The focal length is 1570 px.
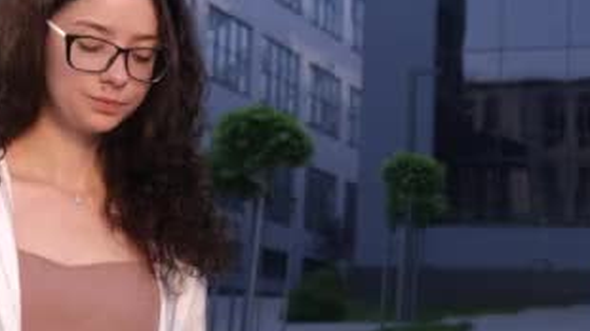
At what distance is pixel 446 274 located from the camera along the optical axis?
38.8m

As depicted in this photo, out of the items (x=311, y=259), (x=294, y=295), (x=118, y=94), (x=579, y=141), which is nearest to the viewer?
(x=118, y=94)

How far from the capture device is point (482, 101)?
3908cm

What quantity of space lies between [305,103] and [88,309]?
48.1 meters

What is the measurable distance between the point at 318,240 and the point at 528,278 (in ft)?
49.4

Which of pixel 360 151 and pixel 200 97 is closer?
pixel 200 97

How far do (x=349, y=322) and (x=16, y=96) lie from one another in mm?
27977

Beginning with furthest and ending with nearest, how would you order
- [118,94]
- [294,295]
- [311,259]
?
[311,259], [294,295], [118,94]

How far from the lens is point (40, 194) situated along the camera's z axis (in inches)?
82.9

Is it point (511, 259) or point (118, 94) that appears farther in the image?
point (511, 259)

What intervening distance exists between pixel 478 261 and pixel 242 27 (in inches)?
390

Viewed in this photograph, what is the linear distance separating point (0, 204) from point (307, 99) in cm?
4829

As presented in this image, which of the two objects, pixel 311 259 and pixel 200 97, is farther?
pixel 311 259

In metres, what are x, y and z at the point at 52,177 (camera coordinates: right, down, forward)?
(-0.34, 0.02, 2.16)

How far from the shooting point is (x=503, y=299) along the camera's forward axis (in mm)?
38362

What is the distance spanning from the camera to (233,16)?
140ft

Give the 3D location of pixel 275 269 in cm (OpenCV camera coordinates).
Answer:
(-62, 322, 4859)

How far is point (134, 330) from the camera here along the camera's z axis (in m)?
2.12

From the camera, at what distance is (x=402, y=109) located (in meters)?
39.9

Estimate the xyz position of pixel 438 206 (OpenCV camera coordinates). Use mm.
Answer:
(2559, 730, 28013)

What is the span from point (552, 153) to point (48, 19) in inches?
1464

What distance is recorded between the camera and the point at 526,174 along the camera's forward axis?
128 feet

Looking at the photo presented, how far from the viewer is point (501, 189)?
38.9 m
